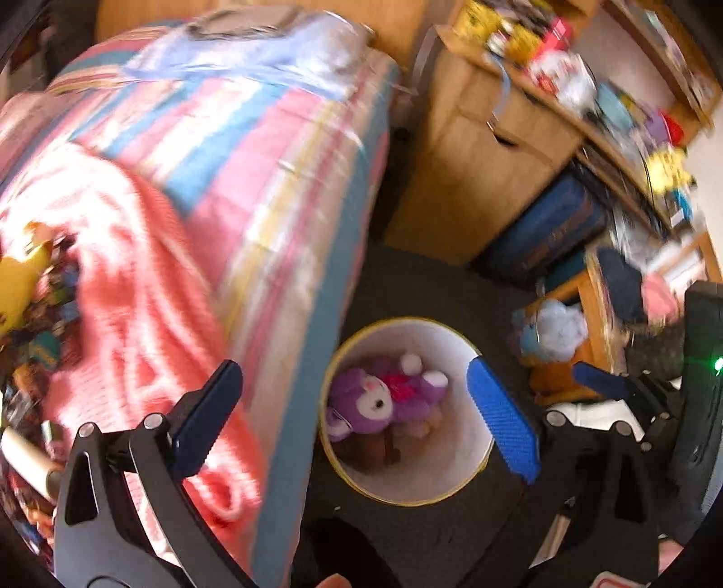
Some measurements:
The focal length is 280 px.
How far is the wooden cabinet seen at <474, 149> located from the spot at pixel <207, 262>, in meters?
0.631 meters
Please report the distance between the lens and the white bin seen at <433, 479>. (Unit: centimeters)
30.7 centimeters
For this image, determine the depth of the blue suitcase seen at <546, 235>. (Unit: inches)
28.4 inches
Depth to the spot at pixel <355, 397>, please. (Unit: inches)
14.2 inches
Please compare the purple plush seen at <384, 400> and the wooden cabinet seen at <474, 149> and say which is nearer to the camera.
The purple plush
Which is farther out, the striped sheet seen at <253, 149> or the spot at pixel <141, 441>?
The striped sheet seen at <253, 149>
